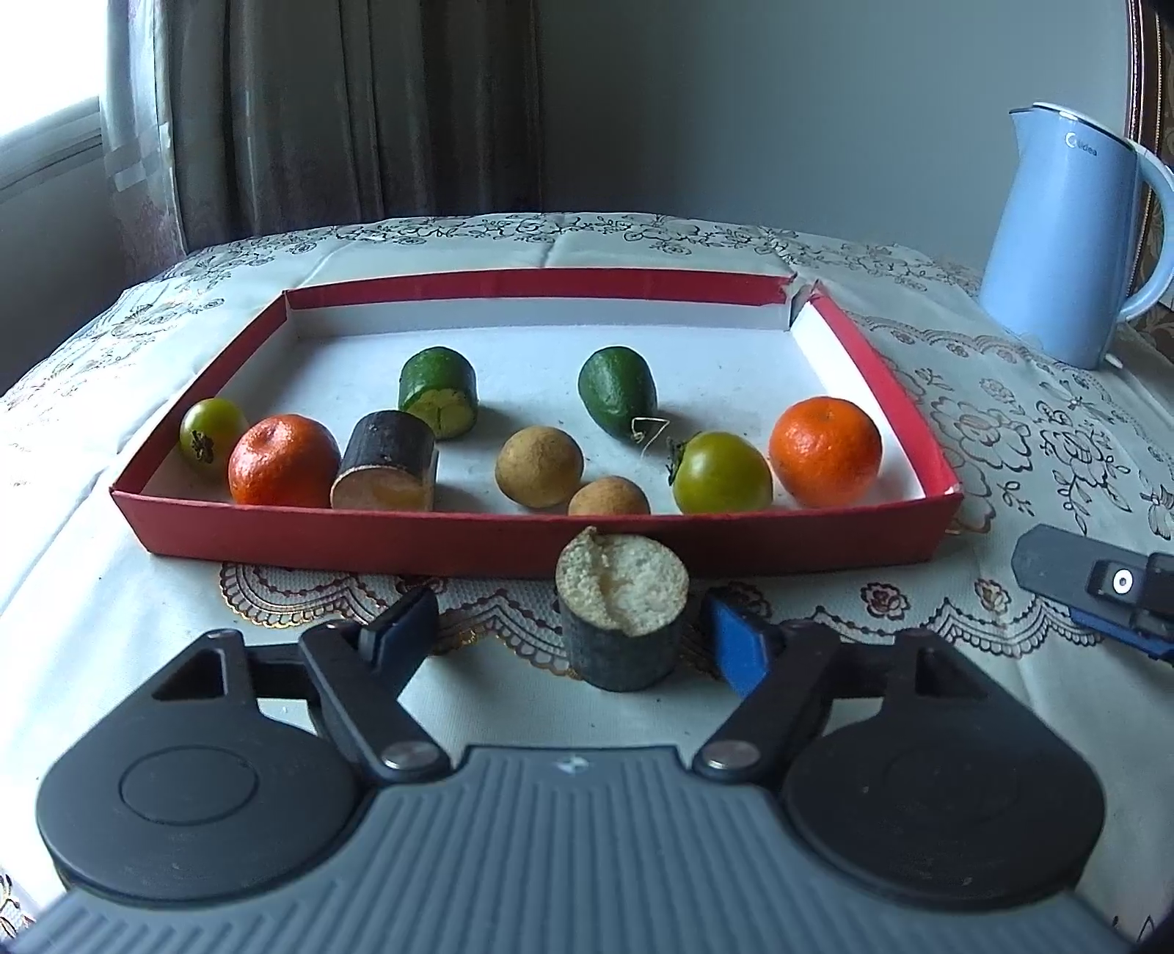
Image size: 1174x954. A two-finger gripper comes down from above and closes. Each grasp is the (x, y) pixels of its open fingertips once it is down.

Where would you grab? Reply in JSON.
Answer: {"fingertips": [[574, 429], [666, 396]]}

